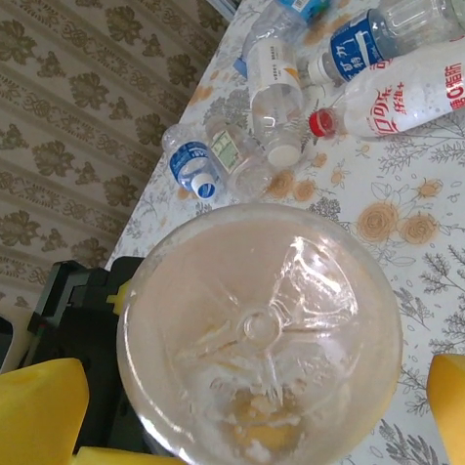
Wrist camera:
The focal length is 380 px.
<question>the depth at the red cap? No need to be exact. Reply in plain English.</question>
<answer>I'd estimate 17 inches.</answer>
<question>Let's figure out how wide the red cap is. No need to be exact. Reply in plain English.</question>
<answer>Something like 1 inch.</answer>
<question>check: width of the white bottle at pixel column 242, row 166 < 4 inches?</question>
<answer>yes</answer>
